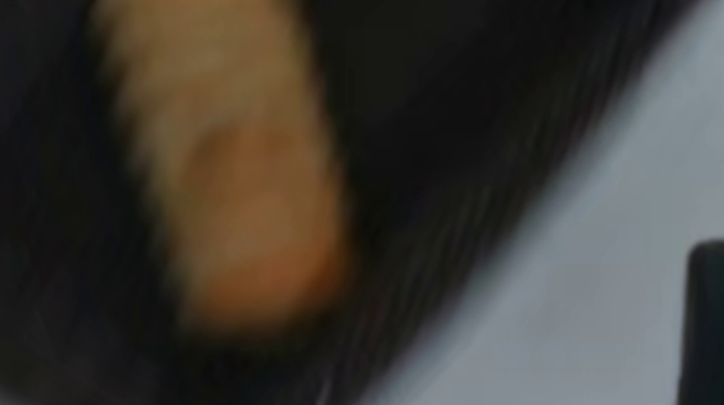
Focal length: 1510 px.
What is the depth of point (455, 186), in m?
0.452
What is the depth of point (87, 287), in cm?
51.2
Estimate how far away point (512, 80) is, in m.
0.552
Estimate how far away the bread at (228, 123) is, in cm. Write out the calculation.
True size: about 6.3 cm
Endpoints: (131, 149), (320, 99)
Apparent size = sqrt((320 - 131)^2 + (149 - 99)^2) = 196 px
Depth = focal length * true size / apparent size = 1510 * 6.3 / 196 = 48.5 cm
